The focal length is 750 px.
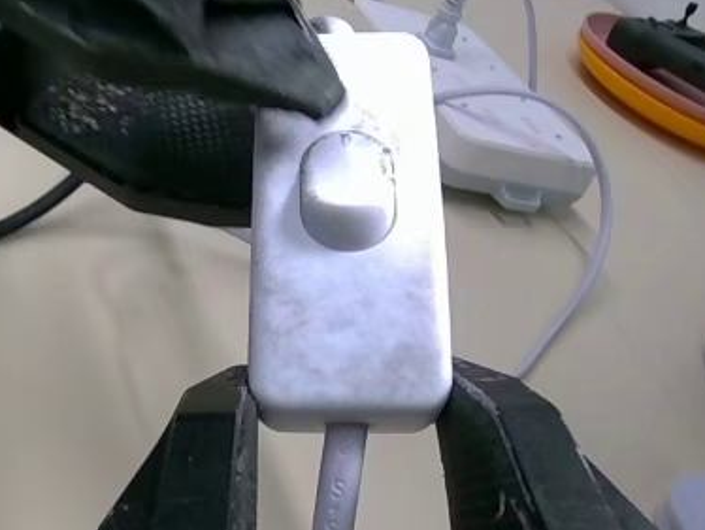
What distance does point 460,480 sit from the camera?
8.5cm

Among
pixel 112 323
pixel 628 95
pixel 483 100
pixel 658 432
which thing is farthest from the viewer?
pixel 628 95

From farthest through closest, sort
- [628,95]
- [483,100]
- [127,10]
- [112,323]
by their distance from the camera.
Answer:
1. [628,95]
2. [483,100]
3. [112,323]
4. [127,10]

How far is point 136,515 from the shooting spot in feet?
0.218

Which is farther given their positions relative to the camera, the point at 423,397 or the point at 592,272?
the point at 592,272

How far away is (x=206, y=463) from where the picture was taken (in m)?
0.071

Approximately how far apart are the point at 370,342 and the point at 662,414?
26.4cm

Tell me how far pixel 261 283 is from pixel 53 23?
0.040 metres

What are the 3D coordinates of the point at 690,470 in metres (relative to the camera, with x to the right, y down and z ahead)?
(0.131, 0.080, 0.299)

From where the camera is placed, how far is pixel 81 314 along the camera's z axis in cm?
22.7

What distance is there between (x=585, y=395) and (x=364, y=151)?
23.7 centimetres

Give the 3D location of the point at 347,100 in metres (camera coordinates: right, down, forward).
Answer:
(-0.001, -0.024, 0.110)

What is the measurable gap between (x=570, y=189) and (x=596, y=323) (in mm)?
75

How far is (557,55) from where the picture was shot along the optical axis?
642mm

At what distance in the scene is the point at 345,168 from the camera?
0.096 metres

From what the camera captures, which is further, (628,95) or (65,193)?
(628,95)

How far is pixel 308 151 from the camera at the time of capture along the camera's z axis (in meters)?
0.099

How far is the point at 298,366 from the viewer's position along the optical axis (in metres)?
0.091

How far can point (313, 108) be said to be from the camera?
107 mm

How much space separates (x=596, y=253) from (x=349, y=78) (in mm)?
302

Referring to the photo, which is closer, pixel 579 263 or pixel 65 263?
pixel 65 263

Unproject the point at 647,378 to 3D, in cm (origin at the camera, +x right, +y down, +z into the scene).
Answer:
(12.7, 4.9, 33.3)

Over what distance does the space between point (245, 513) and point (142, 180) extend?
0.081 metres
